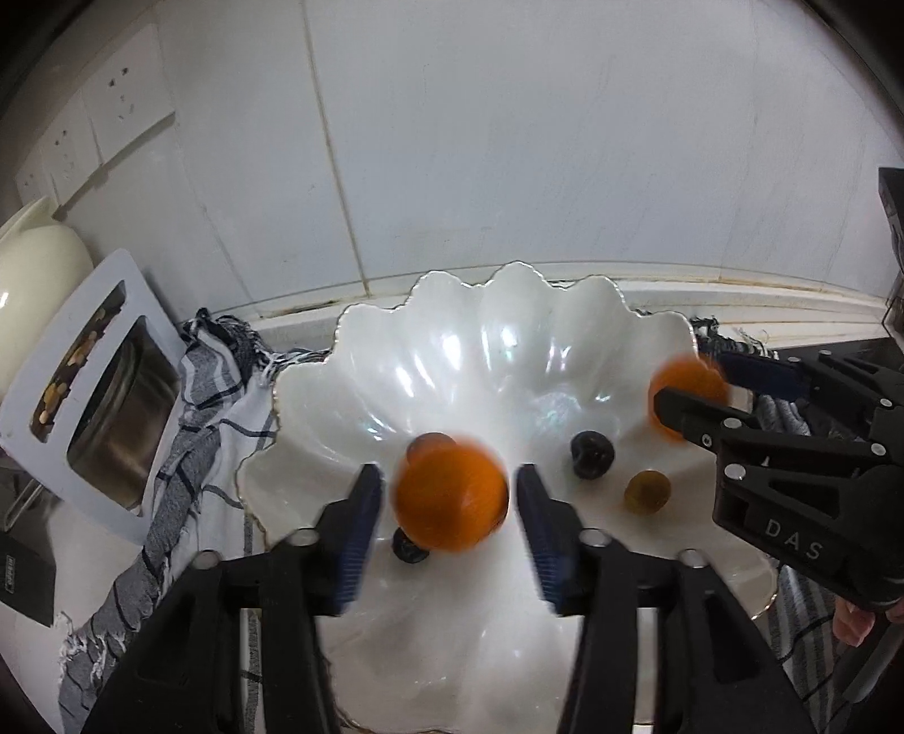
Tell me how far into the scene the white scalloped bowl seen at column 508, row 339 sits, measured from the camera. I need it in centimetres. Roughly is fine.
Looks like 25 centimetres.
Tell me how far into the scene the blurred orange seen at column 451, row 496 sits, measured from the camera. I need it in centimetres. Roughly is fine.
Looks like 9 centimetres.
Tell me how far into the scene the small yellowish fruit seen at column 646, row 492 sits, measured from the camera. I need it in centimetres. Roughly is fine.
Looks like 17 centimetres.
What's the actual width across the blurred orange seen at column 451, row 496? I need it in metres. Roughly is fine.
Roughly 0.04 metres.
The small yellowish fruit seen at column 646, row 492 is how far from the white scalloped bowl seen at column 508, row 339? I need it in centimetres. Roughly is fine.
roughly 14 centimetres
